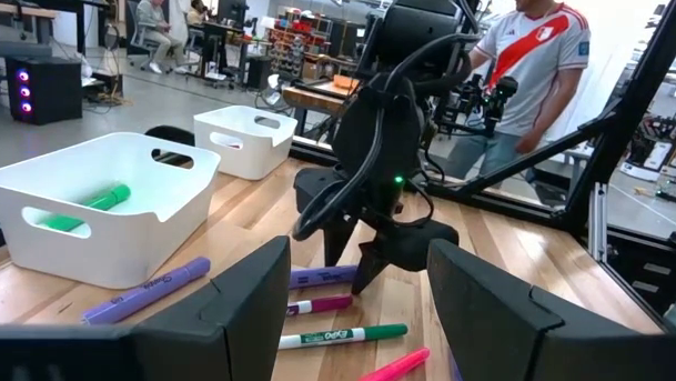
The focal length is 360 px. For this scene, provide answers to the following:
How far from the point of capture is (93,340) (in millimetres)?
34

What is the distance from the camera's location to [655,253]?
2.296 feet

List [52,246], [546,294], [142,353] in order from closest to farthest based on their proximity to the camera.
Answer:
[142,353], [546,294], [52,246]

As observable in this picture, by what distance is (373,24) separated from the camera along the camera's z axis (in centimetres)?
30.9

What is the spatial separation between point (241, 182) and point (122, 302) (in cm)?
32.8

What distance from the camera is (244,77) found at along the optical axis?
4393mm

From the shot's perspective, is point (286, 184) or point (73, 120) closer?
point (286, 184)

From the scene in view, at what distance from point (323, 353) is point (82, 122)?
426.2 cm

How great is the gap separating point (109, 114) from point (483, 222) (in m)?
4.359

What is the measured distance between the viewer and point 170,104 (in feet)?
15.009

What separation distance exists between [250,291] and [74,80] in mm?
4461

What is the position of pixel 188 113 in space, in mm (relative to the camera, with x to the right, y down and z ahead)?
(-1864, -952, 4440)

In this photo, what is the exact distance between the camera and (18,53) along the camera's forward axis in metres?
3.497

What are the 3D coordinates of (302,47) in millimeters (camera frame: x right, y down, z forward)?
(-373, -1493, 3748)

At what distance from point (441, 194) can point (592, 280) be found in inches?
11.64

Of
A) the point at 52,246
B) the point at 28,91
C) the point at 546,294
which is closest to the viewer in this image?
the point at 546,294

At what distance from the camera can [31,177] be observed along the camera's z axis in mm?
331

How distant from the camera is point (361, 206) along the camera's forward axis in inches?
13.36

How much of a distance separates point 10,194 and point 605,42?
424.1 centimetres

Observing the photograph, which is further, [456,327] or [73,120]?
[73,120]

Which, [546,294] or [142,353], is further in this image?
[546,294]

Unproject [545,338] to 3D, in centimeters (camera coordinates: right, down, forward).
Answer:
(3.4, 2.4, 5.9)

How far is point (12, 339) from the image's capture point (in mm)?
33
